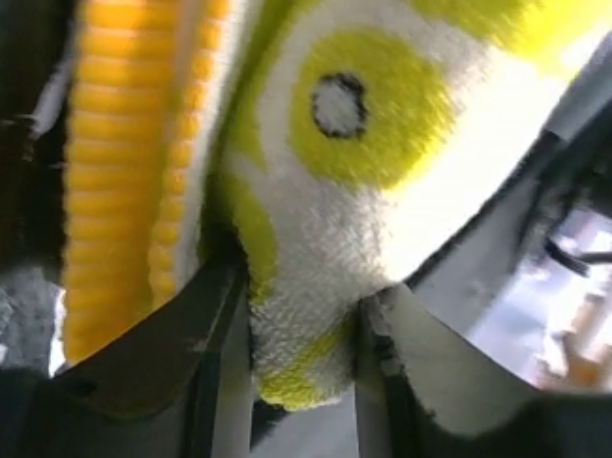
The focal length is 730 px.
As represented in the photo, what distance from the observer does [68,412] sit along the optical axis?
1.58 inches

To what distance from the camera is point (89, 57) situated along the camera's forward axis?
10.3 centimetres

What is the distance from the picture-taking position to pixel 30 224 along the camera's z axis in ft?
0.383

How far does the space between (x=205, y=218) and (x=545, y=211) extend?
338 mm

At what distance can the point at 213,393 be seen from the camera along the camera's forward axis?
7.4 cm

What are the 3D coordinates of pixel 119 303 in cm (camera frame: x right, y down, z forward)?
(-3.2, 1.3, 12.9)

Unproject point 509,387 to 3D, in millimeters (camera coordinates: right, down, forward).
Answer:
(21, 16, 78)

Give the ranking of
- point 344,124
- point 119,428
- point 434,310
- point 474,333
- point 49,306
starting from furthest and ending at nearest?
point 474,333, point 434,310, point 49,306, point 344,124, point 119,428

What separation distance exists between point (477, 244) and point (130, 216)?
0.865ft

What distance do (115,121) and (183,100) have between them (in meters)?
0.011

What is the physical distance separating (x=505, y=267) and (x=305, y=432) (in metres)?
0.195

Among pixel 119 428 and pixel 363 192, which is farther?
pixel 363 192

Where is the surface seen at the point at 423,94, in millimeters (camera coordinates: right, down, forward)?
(17, -19, 102)

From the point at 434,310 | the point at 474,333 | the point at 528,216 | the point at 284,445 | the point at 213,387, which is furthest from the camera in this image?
the point at 474,333

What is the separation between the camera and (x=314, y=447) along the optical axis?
0.306m

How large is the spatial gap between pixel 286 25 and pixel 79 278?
0.179 feet

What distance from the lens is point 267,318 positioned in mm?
122

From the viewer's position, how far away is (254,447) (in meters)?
0.254

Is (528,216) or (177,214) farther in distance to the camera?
(528,216)

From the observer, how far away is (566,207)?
1.487 ft

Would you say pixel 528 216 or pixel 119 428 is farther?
pixel 528 216

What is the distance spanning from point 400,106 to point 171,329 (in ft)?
0.144

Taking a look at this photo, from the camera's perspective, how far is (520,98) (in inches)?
4.22
